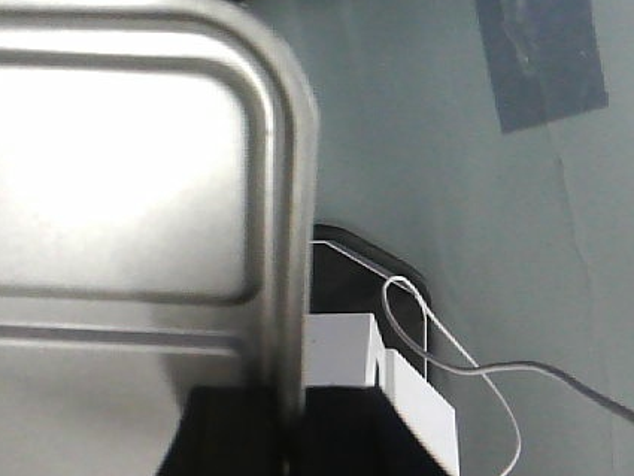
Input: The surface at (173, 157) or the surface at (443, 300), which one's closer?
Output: the surface at (173, 157)
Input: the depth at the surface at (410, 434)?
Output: 9.9 cm
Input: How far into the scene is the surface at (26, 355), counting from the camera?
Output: 11.1 cm
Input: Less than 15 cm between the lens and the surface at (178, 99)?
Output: yes
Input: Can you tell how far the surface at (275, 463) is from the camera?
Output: 9.5 cm
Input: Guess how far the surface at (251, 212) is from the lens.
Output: 10.3 cm
